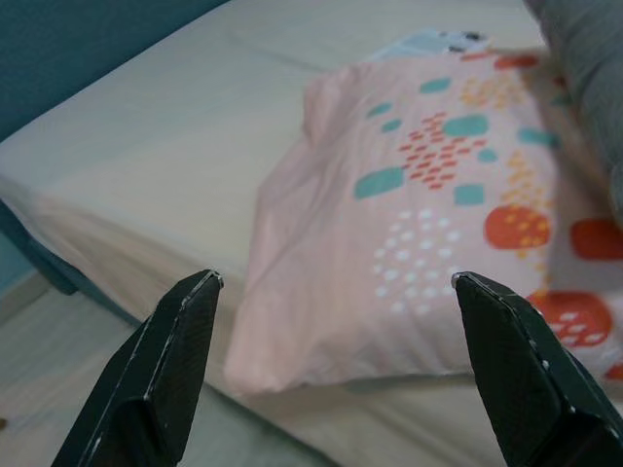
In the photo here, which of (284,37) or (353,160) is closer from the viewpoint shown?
(353,160)

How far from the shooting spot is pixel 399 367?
0.250 m

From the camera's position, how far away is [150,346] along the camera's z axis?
0.249 ft

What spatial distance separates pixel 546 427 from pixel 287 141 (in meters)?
0.496

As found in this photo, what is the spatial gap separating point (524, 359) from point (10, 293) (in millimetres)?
1090

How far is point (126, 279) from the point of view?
1.761ft

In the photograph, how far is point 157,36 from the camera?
2.932 feet

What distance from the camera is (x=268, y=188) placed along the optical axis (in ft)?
1.459

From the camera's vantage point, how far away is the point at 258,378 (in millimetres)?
288

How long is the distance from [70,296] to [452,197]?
0.964 meters

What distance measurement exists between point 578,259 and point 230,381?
24.4 cm

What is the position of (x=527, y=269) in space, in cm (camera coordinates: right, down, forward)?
(11.8, 2.3, 22.2)

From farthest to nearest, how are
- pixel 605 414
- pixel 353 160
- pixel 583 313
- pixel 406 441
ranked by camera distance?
pixel 406 441 → pixel 353 160 → pixel 583 313 → pixel 605 414

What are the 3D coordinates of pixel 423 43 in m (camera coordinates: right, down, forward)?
(0.191, -0.331, 0.707)

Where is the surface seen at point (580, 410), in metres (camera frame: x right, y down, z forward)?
(0.042, 0.029, 0.063)

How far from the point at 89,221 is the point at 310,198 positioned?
1.147 ft

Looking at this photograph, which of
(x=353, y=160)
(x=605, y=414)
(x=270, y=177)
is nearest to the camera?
(x=605, y=414)

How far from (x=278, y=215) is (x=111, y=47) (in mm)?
708

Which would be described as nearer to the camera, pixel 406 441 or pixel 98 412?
pixel 98 412

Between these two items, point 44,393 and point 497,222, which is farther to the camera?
point 44,393

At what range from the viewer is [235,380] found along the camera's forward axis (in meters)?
0.294

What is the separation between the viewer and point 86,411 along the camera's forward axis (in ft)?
0.213

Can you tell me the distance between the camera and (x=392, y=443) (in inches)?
15.01
